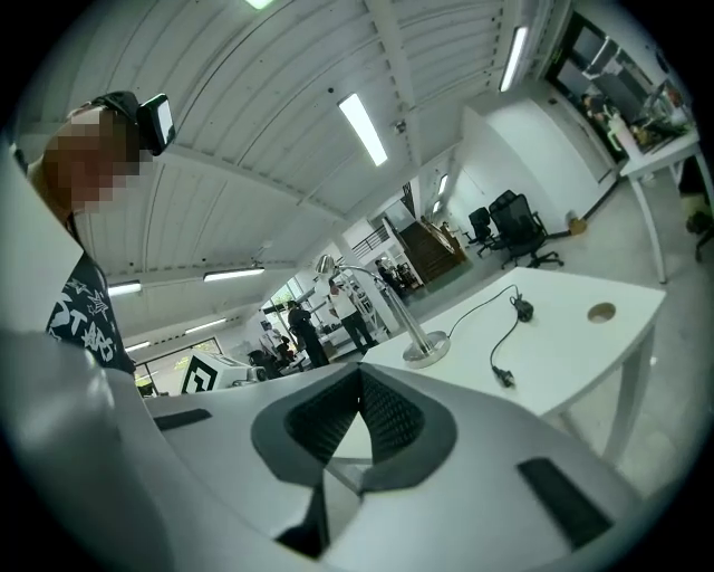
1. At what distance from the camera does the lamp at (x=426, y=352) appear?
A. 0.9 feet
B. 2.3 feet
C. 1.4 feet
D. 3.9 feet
C.
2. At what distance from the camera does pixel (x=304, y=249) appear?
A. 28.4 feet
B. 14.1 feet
B.
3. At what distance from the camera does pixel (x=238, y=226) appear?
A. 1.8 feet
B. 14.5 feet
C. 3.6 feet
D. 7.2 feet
D.
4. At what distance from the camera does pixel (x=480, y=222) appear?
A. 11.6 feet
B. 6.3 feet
A.
